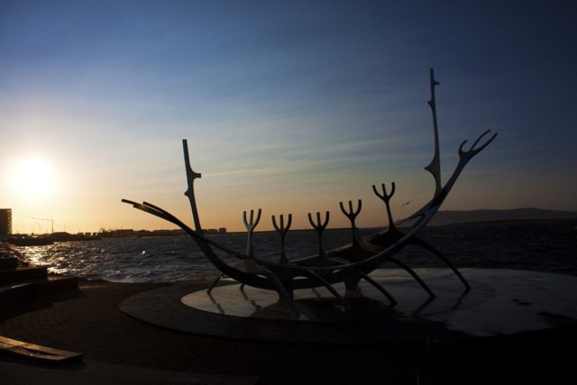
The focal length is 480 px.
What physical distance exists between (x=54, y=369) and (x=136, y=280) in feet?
70.0

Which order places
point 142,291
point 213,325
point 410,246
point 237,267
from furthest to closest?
point 410,246, point 142,291, point 237,267, point 213,325

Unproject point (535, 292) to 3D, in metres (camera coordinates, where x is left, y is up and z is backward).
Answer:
(-6.62, -2.69, -12.79)

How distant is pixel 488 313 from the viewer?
32.9 ft

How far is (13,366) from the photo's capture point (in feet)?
20.9

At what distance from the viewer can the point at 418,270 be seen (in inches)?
791

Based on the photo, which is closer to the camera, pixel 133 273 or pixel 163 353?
pixel 163 353

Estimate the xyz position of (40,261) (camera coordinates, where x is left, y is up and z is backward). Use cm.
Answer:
(3090, -864, -5925)

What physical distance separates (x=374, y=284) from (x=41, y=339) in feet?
23.7

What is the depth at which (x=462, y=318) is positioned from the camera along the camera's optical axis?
31.3 feet

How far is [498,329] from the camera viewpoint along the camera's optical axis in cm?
843

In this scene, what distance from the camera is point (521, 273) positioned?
58.5 ft

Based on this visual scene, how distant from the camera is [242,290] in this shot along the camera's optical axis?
15617mm

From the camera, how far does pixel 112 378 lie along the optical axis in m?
6.01

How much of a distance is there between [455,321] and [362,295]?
178 inches

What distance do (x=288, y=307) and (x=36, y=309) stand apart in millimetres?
6430

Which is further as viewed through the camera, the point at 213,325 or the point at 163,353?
the point at 213,325

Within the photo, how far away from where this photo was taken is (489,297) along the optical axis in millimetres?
12297

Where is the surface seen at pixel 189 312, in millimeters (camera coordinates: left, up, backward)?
(2327, -2826, -11227)

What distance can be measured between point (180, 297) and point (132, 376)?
7.75 m

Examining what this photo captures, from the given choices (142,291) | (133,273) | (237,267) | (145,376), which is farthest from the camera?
(133,273)

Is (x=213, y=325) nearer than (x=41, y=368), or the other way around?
(x=41, y=368)

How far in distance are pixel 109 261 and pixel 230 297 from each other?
45732 mm
